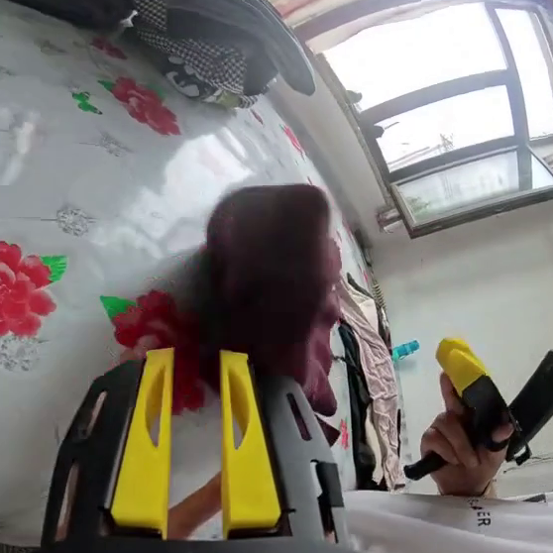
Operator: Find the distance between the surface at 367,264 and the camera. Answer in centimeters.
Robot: Roughly 253.0cm.
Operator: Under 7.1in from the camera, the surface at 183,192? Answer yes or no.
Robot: No
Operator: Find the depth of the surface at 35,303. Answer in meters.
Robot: Depth: 0.161m.
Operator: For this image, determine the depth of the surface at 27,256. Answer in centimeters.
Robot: Somewhere near 16.9cm.
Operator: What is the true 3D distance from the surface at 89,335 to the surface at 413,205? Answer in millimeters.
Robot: roughly 2635mm
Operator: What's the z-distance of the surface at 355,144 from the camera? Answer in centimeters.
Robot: Around 201.1cm.
